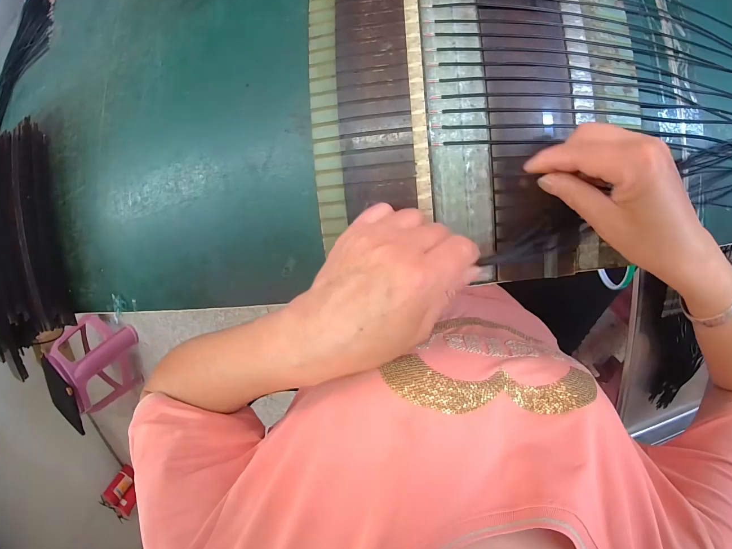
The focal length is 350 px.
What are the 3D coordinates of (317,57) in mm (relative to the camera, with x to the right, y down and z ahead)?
(-44, -161, 225)

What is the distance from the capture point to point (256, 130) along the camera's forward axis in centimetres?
25.6

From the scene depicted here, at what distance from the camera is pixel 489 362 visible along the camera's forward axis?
21.8 centimetres

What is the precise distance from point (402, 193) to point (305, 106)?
0.335ft

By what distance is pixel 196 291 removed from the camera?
30.5cm

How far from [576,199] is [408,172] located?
116 millimetres

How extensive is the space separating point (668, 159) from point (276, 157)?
27.0 cm

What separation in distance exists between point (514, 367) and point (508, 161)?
0.146 meters

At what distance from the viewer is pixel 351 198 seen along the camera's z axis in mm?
248

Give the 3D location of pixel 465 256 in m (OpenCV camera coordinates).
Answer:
(0.056, -0.010, 0.192)

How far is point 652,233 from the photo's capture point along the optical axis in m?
0.136

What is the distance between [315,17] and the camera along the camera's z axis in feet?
0.707

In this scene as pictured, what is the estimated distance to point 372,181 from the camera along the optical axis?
242 mm

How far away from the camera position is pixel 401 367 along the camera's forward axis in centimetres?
21.5

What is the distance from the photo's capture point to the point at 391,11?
0.199m

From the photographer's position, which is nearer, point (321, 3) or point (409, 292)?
point (409, 292)

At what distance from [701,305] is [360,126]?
266mm

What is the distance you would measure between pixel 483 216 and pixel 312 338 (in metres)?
0.147

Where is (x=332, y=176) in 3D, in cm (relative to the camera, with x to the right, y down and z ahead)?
(-2.6, -7.1, 24.8)

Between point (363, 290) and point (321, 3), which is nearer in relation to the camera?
point (363, 290)
